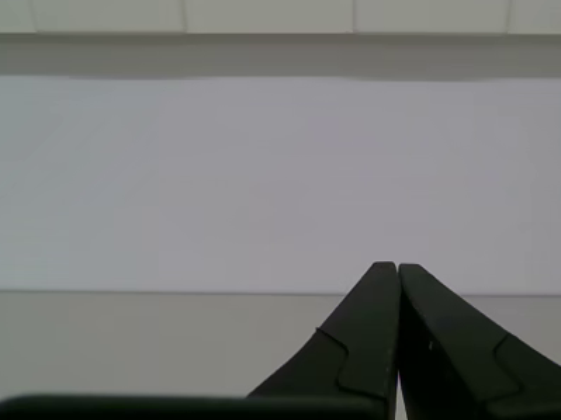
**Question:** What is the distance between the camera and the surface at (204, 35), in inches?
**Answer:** 20.1 in.

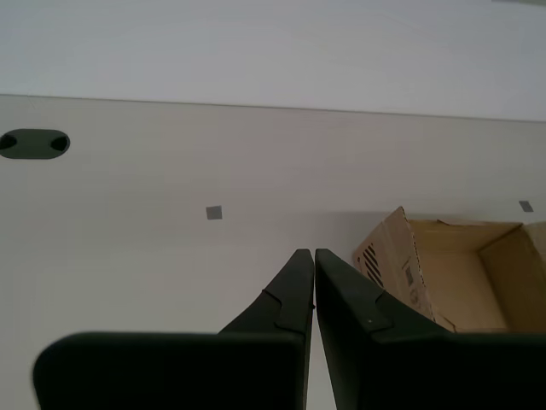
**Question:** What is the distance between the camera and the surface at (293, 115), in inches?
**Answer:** 25.6 in.

